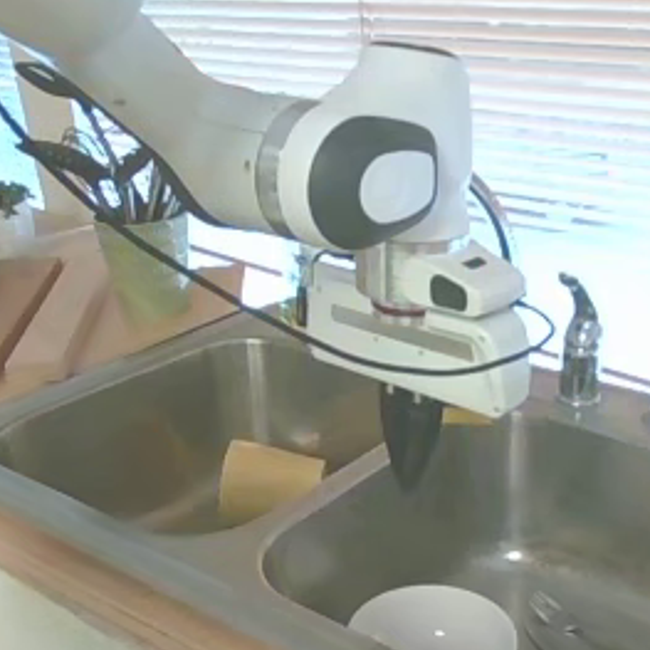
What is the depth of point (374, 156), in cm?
59.3
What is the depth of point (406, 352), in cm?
74.4
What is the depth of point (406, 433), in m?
0.782
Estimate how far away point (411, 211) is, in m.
0.632
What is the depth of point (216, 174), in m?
0.634
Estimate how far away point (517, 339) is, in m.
0.704
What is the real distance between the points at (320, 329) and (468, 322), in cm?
16.3
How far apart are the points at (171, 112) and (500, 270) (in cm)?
24.7
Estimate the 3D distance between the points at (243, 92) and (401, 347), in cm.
21.6
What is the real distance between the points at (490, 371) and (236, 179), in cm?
21.7
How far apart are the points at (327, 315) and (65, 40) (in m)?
0.355
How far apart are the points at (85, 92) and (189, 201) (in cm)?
10.8
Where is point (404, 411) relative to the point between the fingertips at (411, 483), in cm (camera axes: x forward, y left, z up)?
-3.3, 0.4, 6.1
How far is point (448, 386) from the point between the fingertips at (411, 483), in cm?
12.1
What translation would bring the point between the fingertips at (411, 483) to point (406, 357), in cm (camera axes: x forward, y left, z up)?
-6.7, 0.0, 10.3
